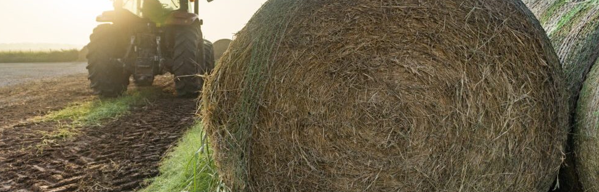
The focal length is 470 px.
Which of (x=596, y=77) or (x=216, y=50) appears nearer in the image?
(x=596, y=77)

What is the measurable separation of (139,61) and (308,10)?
490 centimetres

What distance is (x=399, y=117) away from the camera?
2499 millimetres

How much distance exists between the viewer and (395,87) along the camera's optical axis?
97.7 inches

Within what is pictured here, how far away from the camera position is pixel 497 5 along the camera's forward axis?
2.45 metres

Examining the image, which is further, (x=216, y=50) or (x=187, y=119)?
(x=216, y=50)

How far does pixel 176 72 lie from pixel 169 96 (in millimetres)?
1090

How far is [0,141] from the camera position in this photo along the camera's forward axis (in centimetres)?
487

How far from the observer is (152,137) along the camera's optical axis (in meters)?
4.92

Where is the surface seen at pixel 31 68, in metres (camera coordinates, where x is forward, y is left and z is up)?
(15.92, 9.07, 0.92)

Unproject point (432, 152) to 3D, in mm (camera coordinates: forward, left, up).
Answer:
(2518, -708, -300)

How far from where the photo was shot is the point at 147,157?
418 centimetres

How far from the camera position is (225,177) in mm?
2698

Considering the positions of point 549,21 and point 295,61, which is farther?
point 549,21

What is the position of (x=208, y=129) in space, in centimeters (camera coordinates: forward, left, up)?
(267, 52, -19)

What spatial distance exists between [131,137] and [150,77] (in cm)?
206

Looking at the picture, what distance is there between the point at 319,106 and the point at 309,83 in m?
0.14

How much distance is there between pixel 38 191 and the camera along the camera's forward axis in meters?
3.38

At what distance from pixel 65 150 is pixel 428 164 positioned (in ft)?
11.6

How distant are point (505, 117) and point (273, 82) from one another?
1233mm

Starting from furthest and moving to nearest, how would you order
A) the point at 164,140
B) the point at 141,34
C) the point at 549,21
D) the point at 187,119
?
the point at 141,34, the point at 187,119, the point at 164,140, the point at 549,21

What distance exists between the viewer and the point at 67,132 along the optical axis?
5172 millimetres

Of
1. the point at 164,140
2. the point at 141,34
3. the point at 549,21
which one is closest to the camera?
the point at 549,21
